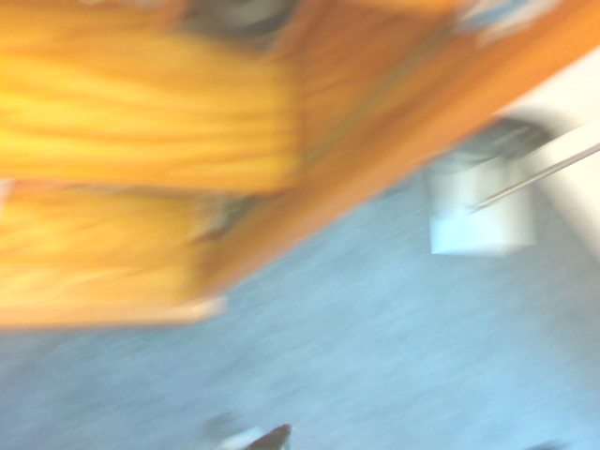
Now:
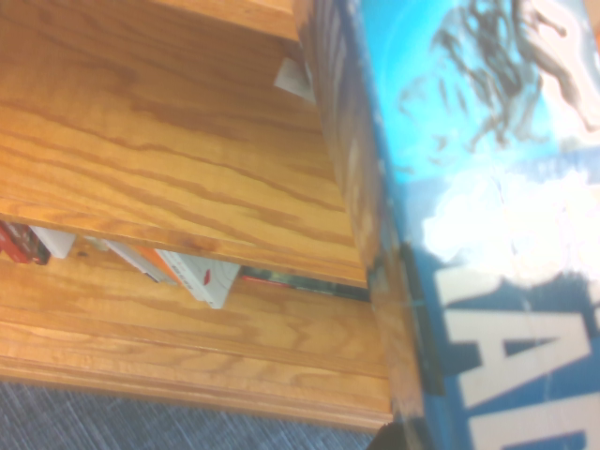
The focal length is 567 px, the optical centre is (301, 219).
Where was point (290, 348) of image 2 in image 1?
[61, 253]
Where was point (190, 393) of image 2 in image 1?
out of view
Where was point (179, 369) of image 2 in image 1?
out of view
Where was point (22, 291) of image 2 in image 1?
out of view
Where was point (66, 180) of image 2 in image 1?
out of view
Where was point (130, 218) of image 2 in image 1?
out of view
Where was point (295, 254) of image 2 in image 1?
out of view
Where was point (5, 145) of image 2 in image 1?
out of view
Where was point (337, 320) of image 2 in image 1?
[115, 217]
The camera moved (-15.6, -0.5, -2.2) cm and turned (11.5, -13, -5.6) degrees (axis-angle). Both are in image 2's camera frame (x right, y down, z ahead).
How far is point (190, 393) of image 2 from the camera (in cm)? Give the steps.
Same point in image 1: out of view, so can't triangulate
Estimated depth ≈ 87.8 cm
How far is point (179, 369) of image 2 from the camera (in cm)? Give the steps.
Same point in image 1: out of view, so can't triangulate
Estimated depth ≈ 87.0 cm
